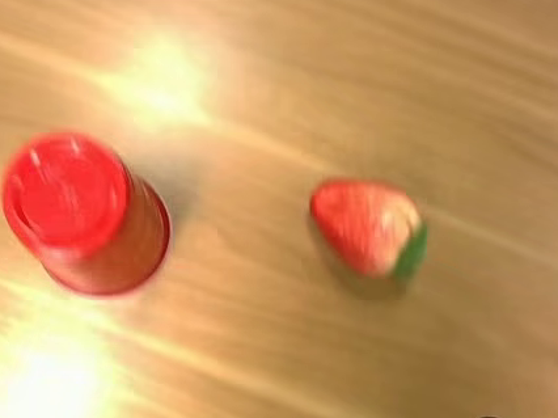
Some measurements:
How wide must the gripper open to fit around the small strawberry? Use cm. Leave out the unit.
7.1
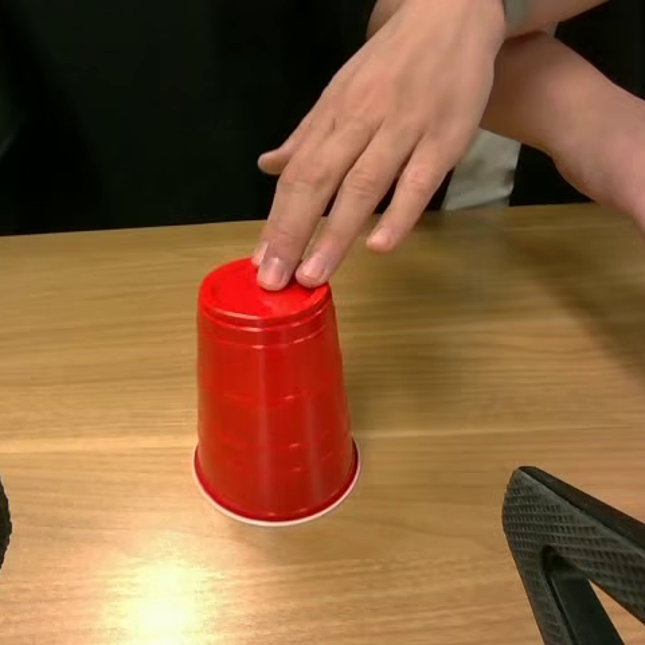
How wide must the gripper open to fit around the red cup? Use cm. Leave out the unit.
7.0
